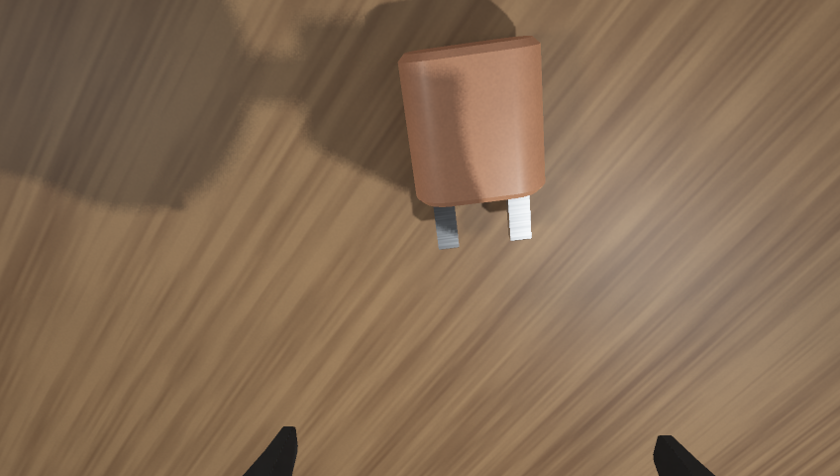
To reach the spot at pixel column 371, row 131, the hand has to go left.
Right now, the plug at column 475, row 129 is 0.075 metres from the gripper tips.
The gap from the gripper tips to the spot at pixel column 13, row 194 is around 0.161 metres.
